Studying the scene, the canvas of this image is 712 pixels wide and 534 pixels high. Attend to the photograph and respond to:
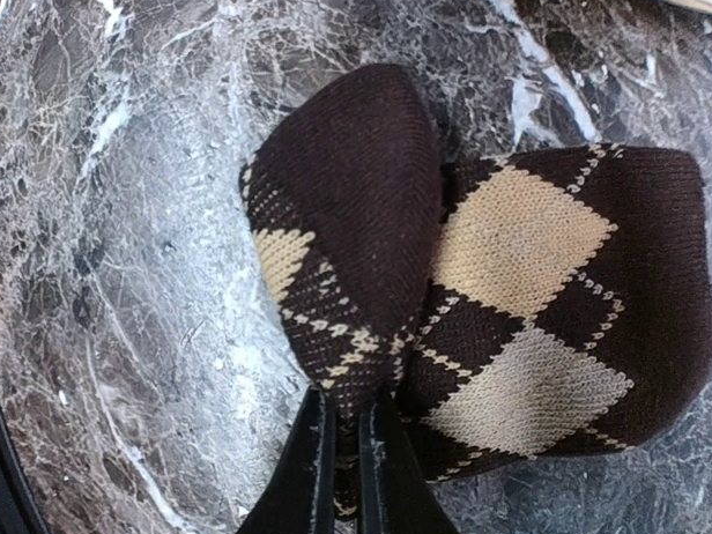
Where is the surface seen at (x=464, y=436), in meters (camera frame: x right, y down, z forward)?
(0.025, 0.039, 0.083)

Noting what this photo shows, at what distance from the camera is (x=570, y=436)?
78mm

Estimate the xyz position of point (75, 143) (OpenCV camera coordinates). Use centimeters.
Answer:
(-9.1, -4.0, 10.3)

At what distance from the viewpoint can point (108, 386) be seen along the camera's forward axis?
10.2 cm

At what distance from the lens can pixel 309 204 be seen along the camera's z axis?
0.253ft

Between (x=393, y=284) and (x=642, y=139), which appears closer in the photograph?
(x=393, y=284)

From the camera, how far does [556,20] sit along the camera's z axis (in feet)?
0.32

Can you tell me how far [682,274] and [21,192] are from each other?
0.659ft

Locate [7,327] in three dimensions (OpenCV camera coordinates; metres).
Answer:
(-0.127, 0.023, 0.104)

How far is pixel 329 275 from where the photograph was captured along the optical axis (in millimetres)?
76

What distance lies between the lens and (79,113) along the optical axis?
0.337ft

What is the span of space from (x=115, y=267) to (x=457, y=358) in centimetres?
9.7

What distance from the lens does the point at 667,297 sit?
0.07m

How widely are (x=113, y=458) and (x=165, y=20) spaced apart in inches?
5.69

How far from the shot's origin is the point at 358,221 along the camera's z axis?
0.07 metres

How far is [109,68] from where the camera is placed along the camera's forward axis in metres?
0.10

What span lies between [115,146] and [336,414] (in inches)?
3.95

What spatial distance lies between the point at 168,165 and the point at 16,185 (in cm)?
6.9

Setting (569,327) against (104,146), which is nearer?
(569,327)

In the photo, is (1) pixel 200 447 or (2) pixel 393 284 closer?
(2) pixel 393 284

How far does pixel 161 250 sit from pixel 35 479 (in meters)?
0.11
